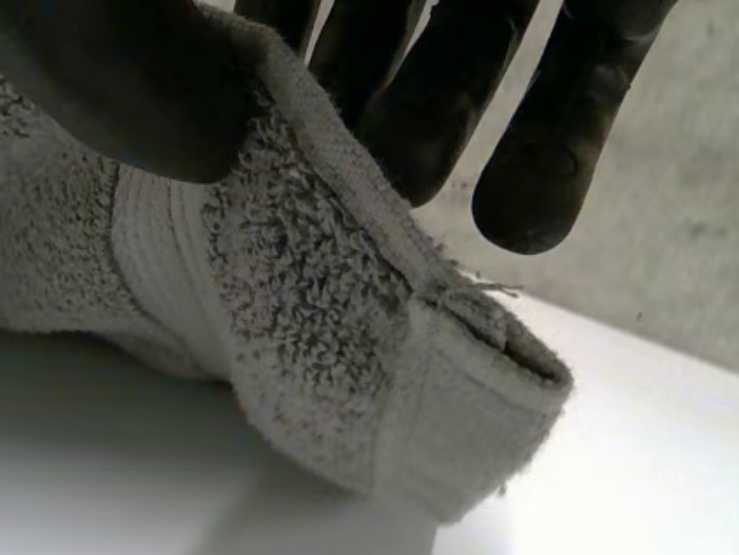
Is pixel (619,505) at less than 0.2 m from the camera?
no
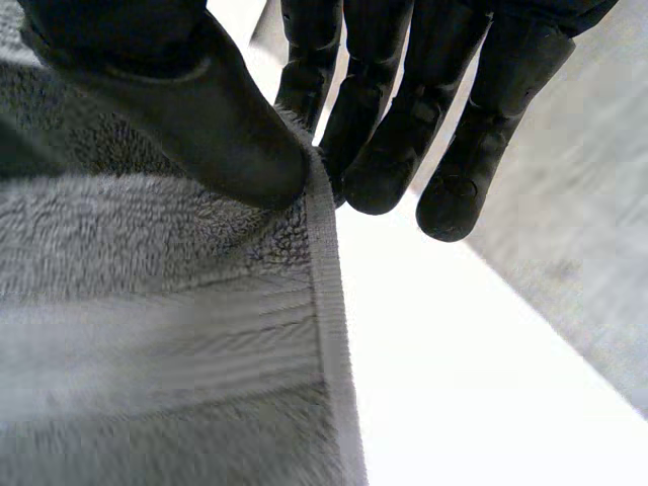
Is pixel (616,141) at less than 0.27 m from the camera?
no
